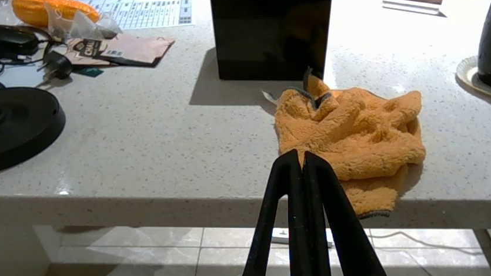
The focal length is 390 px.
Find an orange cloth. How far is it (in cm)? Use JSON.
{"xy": [353, 135], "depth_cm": 37.5}
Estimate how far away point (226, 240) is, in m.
1.468
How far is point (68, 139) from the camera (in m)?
0.397
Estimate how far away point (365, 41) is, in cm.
57.5
